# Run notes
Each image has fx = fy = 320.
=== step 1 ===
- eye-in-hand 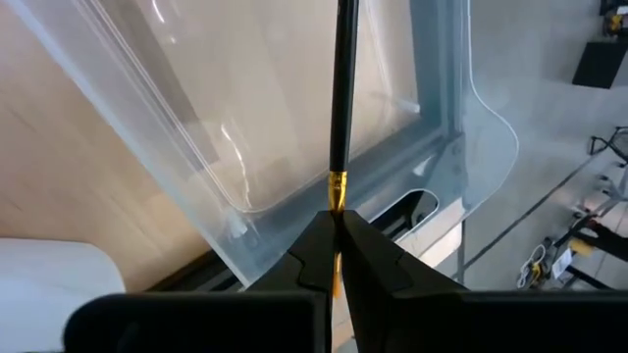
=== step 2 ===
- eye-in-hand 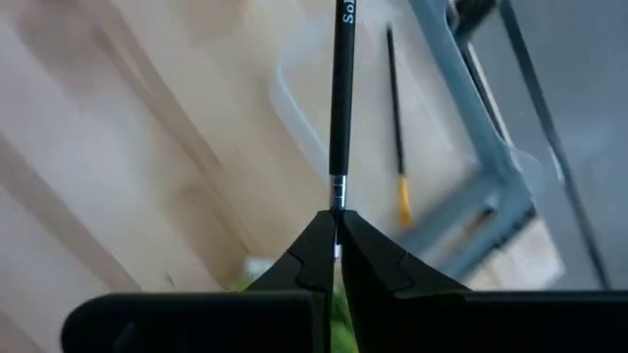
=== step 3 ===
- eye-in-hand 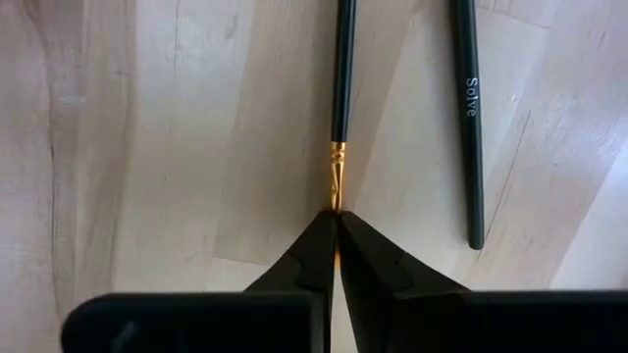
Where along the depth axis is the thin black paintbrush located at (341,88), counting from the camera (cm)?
9.5 cm

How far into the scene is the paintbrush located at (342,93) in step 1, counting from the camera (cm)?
9.9 cm

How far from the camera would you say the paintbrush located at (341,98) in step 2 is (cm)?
9.9 cm

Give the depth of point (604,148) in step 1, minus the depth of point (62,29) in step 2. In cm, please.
263.2 cm

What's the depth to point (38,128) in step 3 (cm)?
9.1 cm

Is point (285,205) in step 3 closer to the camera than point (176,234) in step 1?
yes

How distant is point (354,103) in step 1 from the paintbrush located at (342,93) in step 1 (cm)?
10.4 cm

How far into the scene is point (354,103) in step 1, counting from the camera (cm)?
19.9 cm

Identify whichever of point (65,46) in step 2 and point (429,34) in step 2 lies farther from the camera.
point (429,34) in step 2

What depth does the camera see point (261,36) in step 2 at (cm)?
25.5 cm

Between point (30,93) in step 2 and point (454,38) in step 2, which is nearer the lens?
point (30,93) in step 2

